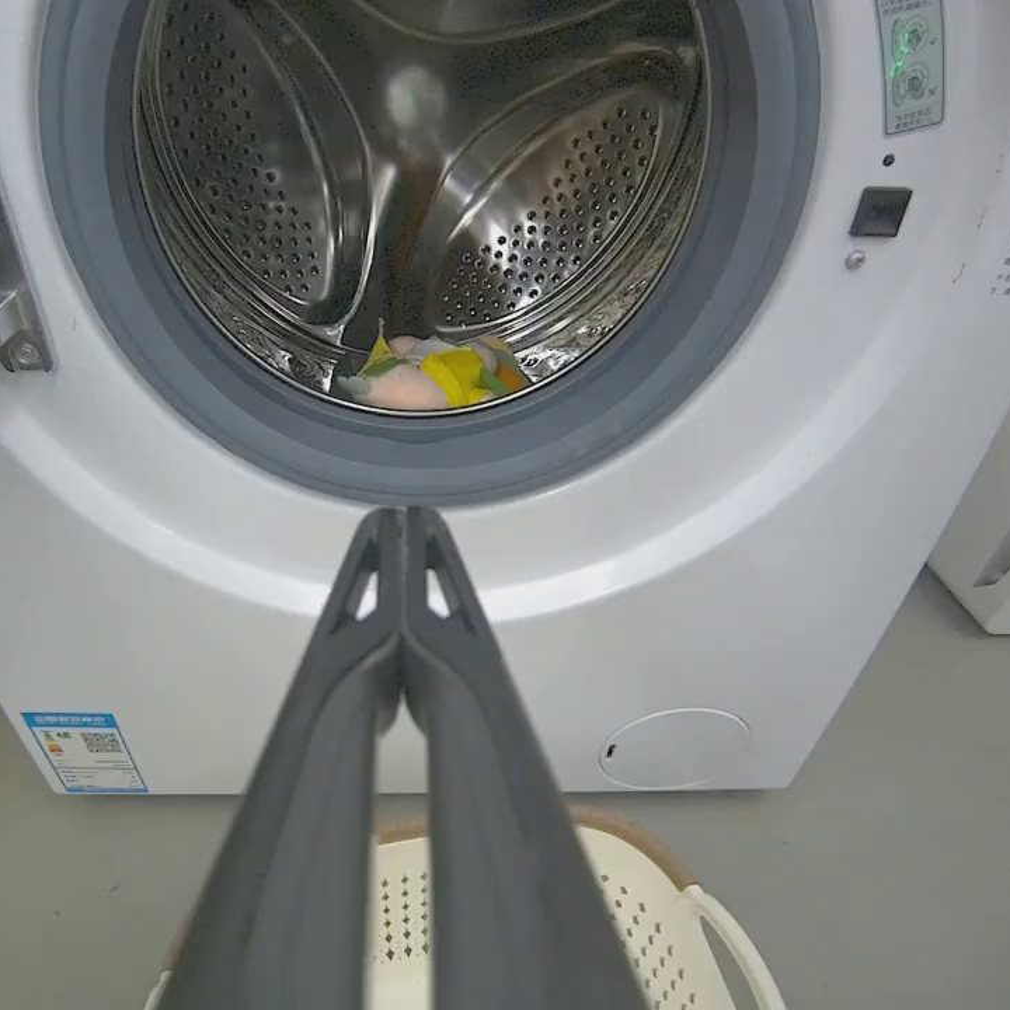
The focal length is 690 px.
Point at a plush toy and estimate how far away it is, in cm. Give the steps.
Location: (432, 373)
Opposite edges: (357, 373), (522, 373)
Span in the image = 522 - 357 = 165 px
True span ≈ 11.0 cm
Distance = focal length * true span / span in the image = 690 * 11.0 / 165 = 46.0 cm
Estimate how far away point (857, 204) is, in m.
0.307
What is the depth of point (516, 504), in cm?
40.8
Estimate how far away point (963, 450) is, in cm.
36.0
